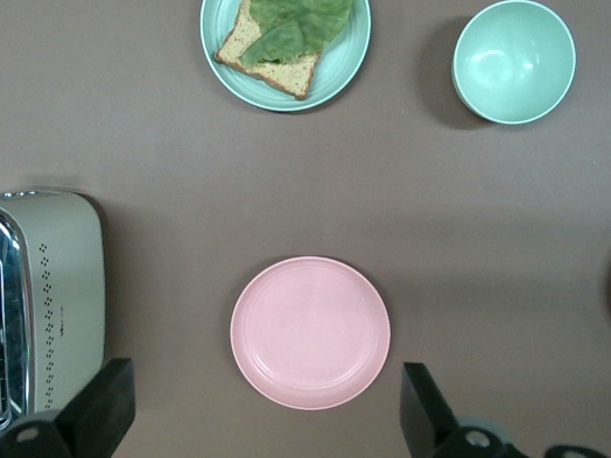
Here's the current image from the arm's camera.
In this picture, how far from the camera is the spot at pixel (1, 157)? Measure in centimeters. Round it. 56
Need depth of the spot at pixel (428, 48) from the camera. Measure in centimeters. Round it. 54
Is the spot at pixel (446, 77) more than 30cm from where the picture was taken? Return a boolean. true
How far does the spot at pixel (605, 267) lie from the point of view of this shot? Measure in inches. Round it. 23
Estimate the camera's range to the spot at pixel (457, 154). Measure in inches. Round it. 22
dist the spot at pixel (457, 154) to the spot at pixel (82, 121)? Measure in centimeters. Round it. 47
